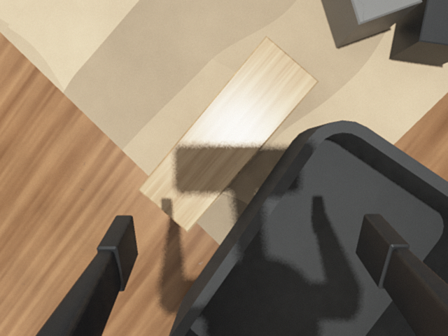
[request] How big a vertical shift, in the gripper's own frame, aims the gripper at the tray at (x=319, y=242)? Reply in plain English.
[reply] Moving 5.0 centimeters down aligns it.
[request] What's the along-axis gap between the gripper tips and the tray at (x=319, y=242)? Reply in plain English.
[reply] Looks like 5.9 centimeters.
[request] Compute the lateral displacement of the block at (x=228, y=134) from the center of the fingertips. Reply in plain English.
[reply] From here, 0.5 centimeters left.
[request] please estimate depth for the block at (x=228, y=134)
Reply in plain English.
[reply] It's roughly 15.5 centimeters from the lens.
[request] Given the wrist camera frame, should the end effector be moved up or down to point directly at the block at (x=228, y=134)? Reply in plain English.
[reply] Needs to go up.
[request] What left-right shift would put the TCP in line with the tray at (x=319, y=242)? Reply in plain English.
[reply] Just about 5.0 centimeters right.
